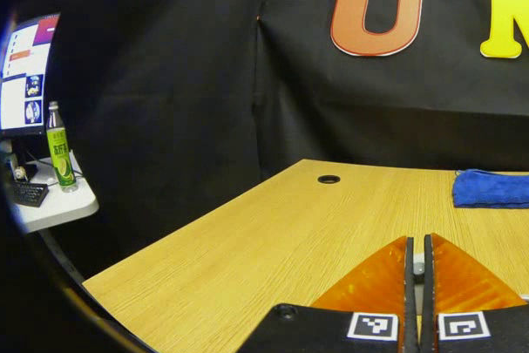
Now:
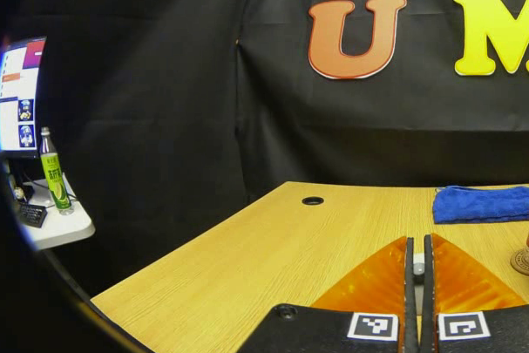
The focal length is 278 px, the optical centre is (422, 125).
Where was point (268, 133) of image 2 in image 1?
[286, 111]
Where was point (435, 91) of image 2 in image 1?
[459, 71]
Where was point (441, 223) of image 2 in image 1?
[461, 207]
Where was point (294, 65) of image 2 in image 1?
[315, 42]
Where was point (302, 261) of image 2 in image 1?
[316, 241]
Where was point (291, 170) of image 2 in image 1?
[308, 147]
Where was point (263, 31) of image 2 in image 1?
[284, 8]
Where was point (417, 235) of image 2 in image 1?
[437, 218]
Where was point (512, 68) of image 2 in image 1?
out of view
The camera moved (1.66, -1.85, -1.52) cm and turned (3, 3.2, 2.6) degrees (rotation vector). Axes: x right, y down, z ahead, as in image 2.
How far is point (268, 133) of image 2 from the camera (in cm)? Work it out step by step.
In image 1: (286, 111)
Lens distortion: too large to triangulate
Depth ≈ 79.5 cm
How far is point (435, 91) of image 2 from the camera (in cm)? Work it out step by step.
In image 1: (459, 71)
Lens distortion: too large to triangulate
Depth ≈ 72.5 cm
